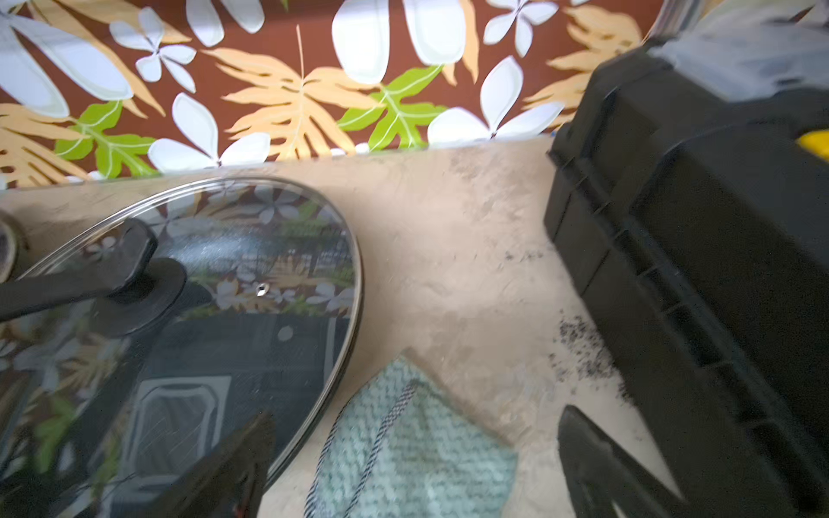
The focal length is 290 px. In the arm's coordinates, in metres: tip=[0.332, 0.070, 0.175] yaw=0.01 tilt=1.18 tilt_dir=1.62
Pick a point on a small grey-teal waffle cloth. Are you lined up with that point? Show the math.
Small grey-teal waffle cloth: pixel (426, 452)
Going straight down, the gripper lands at: (433, 481)
Offset right in the picture ~ -0.004 m
Offset up in the picture ~ 0.017 m
Picture right, in the arm's axes = (cos(yaw), sin(yaw)) = (cos(0.01), sin(0.01)) = (1.000, 0.010)
Picture up, in the arm's axes = (-sin(yaw), cos(yaw)) = (-0.010, 1.000)
Move = offset right * picture right + offset up * picture up = -0.004 * (1.000, 0.010) + 0.017 * (-0.010, 1.000) = (-0.004, 0.017) m
Goal = tip + move = (0.332, 0.070) + (-0.004, 0.017) = (0.328, 0.087) m
Length of the move = sqrt((-0.004)**2 + 0.017**2) = 0.017 m
Lined up (within 0.02 m)? 0.017 < 0.02, so yes
